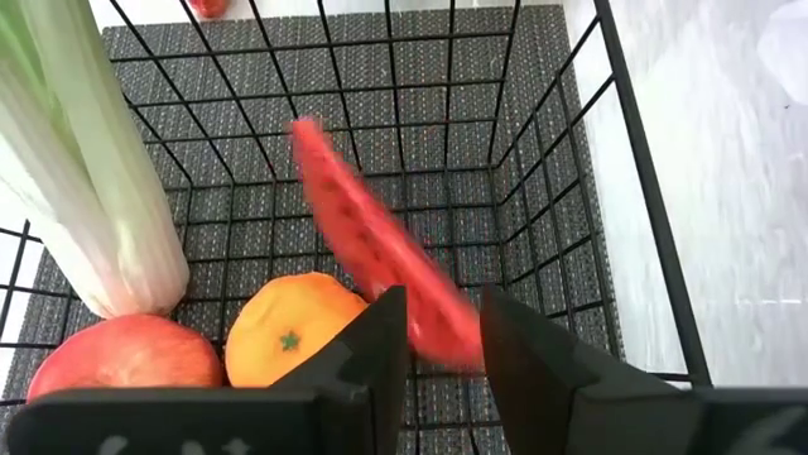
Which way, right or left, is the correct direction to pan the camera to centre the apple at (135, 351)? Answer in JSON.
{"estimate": "left"}
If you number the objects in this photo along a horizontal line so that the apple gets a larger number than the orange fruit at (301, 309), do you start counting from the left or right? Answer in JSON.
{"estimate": "right"}
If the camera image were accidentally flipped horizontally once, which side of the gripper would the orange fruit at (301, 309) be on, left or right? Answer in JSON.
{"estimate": "right"}
